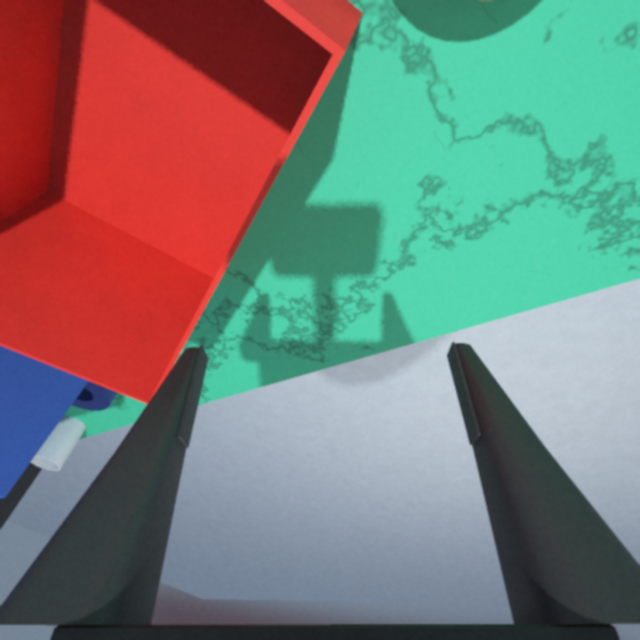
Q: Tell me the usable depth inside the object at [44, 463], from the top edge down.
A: Approx. 2.1 inches.
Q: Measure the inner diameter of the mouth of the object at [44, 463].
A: Approx. 1.3 inches.
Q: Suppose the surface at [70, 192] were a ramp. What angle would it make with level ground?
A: Approx. 0°.
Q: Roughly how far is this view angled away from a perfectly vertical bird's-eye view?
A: Approx. 43°.
